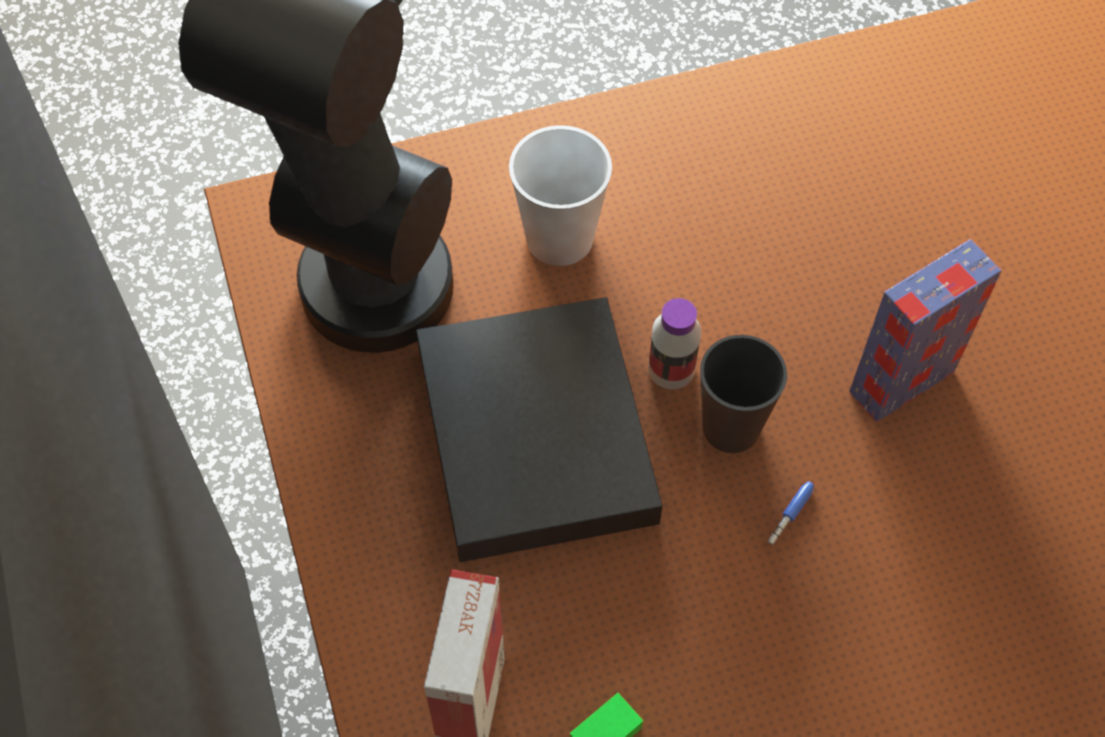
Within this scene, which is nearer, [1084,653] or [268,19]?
[268,19]

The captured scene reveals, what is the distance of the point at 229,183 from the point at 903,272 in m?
0.655

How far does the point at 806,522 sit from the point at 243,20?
63.2cm

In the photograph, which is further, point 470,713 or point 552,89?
point 552,89

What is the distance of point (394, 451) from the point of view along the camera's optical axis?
135.7 cm

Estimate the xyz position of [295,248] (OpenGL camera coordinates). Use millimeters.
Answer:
(-245, 114, -1463)

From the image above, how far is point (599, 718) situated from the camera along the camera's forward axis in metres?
1.218

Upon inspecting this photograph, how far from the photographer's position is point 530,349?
136.4 cm

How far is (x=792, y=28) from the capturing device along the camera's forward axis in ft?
9.227

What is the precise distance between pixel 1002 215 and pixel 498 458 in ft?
1.834

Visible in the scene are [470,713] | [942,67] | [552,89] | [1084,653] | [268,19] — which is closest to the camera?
[268,19]

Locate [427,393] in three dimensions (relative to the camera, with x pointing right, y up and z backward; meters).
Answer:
(-0.111, -0.023, -1.365)

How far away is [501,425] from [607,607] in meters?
0.181

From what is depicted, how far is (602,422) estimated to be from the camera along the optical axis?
1328 millimetres

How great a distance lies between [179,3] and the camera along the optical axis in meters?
2.839

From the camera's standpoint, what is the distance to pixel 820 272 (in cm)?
145.2

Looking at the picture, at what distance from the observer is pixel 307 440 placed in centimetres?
136.2
